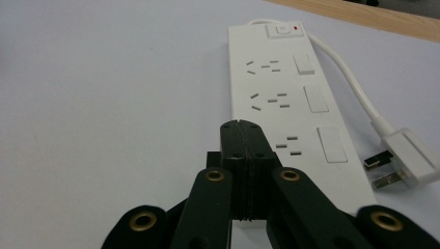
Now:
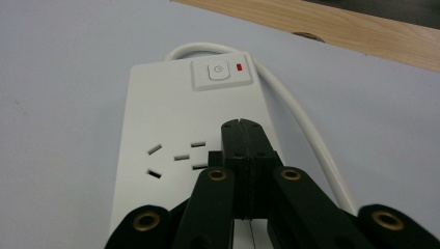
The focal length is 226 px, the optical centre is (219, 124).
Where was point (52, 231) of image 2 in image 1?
[189, 105]
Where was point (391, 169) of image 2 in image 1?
[387, 88]
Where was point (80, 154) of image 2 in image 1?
[196, 74]
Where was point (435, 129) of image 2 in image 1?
[419, 70]
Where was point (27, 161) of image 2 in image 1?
[166, 76]
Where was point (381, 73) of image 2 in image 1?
[388, 40]
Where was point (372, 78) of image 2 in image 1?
[381, 43]
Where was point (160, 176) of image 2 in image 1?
[255, 73]
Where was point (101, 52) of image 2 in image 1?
[197, 24]
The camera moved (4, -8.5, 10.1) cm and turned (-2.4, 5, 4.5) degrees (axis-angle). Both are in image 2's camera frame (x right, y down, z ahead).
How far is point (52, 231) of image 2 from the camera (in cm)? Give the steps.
Same point in image 1: (189, 105)
Lens distortion: small
Corrected for the turn = (189, 105) rotated by (2.4, -5, -4.5) degrees = (167, 98)
Disparity in y = 98 - 231 = -133 px
Pixels from centre = 98 - 124 = -26 px
Depth = (focal length * move down - pixels from centre * move ahead) / disparity = (226 * (-8.5) - (-26) * 10.1) / (-133) = (-1921 - (-262.6)) / (-133) = -1658.4 / (-133) = 12.5 cm
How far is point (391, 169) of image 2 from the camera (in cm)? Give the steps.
Same point in image 1: (387, 88)
Lens distortion: small
Corrected for the turn = (387, 88) rotated by (2.4, -5, -4.5) degrees = (356, 69)
Disparity in y = 69 - 169 = -100 px
Pixels from centre = 69 - 124 = -55 px
Depth = (focal length * move down - pixels from centre * move ahead) / disparity = (226 * (-8.5) - (-55) * 10.1) / (-100) = (-1921 - (-555.5)) / (-100) = -1365.5 / (-100) = 13.7 cm
